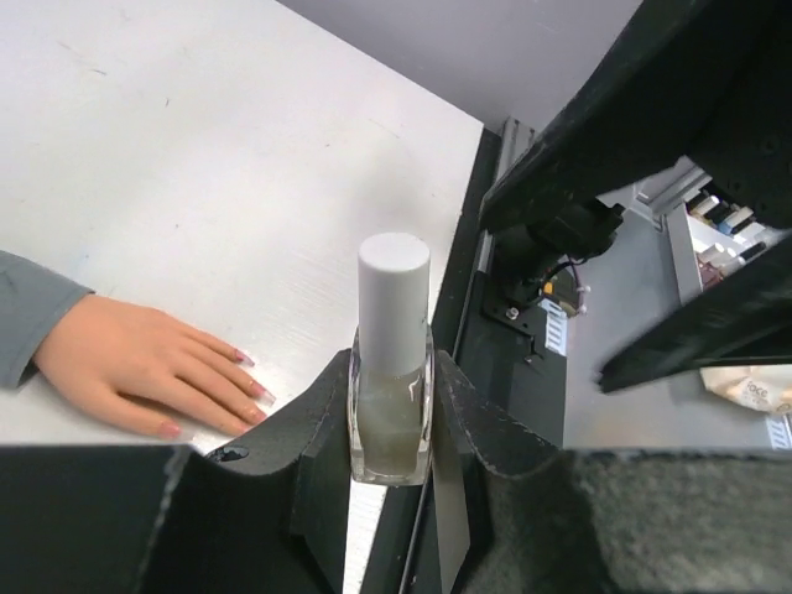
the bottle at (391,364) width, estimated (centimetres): 2.1
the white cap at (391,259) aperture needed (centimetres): 1.5
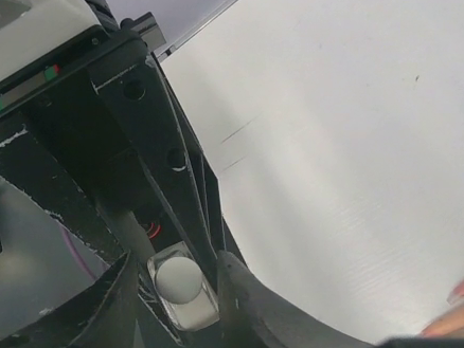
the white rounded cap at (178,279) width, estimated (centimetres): 2.0
